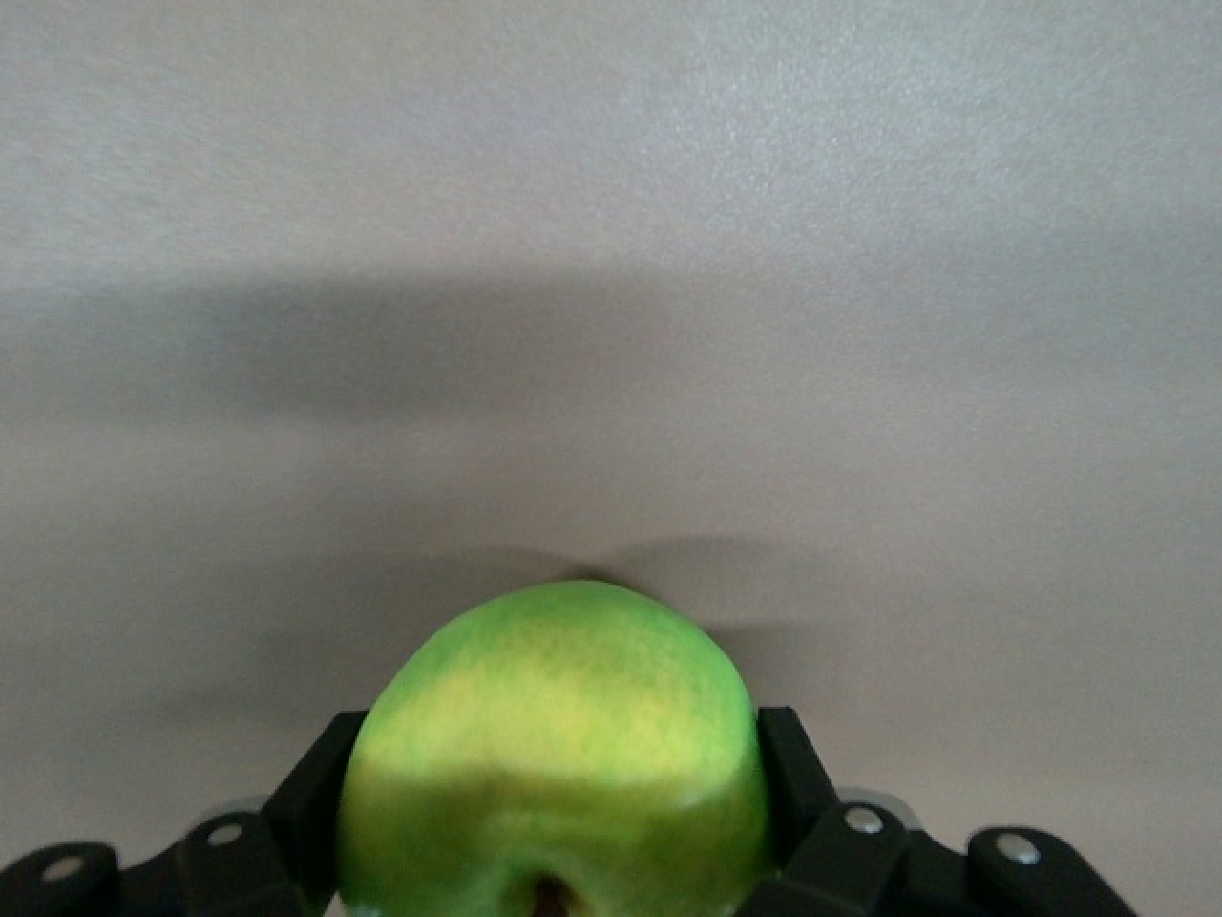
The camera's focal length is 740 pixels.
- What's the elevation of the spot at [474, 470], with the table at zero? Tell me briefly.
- It's 0.0 centimeters up.
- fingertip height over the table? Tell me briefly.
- The drop is 2.2 centimeters.
